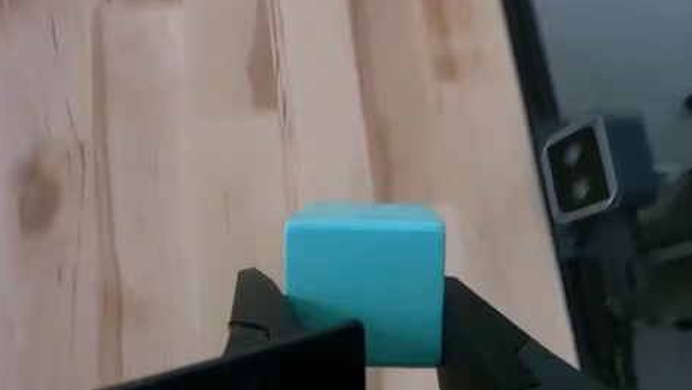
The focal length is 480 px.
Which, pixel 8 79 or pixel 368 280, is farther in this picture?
pixel 8 79

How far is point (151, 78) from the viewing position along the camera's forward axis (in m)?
0.252

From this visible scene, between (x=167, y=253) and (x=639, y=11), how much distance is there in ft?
5.385

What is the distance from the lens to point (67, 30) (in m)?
0.253

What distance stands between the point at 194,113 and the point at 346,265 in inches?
7.30

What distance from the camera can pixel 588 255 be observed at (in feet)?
0.790

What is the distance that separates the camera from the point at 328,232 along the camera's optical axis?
0.089 metres

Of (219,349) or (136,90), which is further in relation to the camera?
(136,90)

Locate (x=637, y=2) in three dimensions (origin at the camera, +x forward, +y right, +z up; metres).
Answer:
(1.426, 0.886, 0.586)

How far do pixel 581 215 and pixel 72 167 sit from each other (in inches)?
9.58

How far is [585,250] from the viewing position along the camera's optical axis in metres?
0.241

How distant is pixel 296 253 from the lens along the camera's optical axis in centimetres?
8.9

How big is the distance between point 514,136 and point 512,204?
0.133 ft

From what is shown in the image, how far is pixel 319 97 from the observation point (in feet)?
0.855

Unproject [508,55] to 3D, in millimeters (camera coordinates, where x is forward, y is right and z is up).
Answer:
(284, 96, 82)

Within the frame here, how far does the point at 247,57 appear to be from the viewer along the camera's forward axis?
26.2 cm

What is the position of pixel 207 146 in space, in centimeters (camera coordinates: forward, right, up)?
(24.5, -6.8, 2.4)

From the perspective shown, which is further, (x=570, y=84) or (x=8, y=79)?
(x=570, y=84)

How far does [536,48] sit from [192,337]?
0.249 metres

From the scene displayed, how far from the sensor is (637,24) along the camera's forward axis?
1402mm

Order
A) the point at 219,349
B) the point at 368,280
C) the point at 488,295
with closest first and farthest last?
the point at 368,280, the point at 219,349, the point at 488,295

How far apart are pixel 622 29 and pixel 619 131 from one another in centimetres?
143.8

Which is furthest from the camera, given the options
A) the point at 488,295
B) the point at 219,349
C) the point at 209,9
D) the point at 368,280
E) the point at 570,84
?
the point at 570,84
